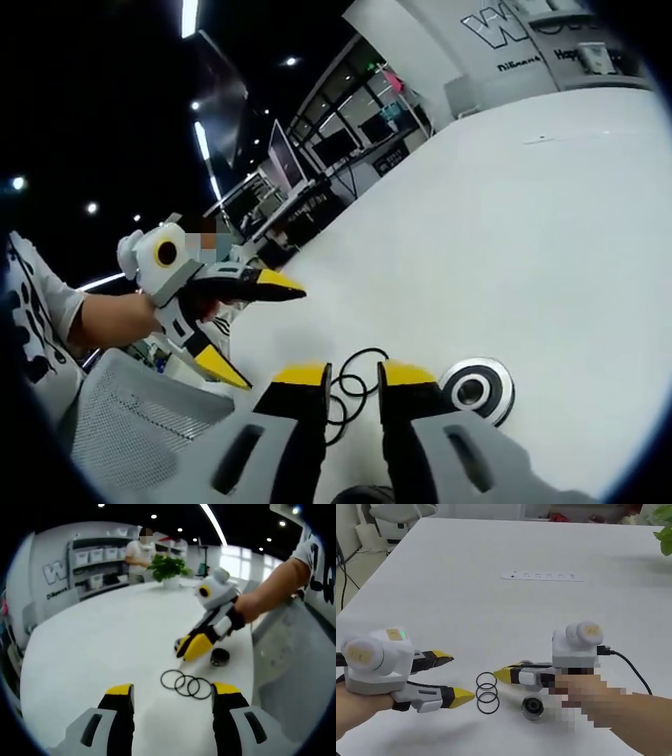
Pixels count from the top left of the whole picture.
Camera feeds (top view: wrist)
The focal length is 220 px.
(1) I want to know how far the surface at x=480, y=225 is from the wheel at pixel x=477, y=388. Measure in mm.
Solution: About 167 mm.
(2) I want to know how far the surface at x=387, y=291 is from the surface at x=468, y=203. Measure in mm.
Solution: About 152 mm.
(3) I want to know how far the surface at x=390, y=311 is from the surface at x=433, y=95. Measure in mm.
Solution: About 2492 mm.
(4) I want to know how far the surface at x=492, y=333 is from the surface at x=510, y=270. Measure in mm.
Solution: About 54 mm.
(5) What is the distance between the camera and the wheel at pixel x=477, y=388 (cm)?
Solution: Approximately 7.7 cm.
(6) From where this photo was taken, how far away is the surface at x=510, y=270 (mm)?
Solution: 133 mm, roughly.
